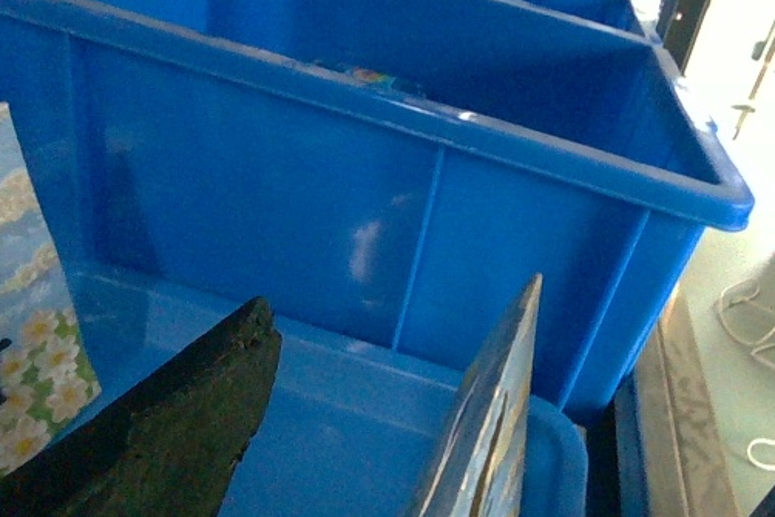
If the flower-printed bag at x=31, y=369 were picked up and set down at the large blue plastic bin at x=385, y=175, which way would it have moved across the image: left or right? right
Picture-wise, is the large blue plastic bin at x=385, y=175 up or down from the flower-printed bag at x=31, y=369? up
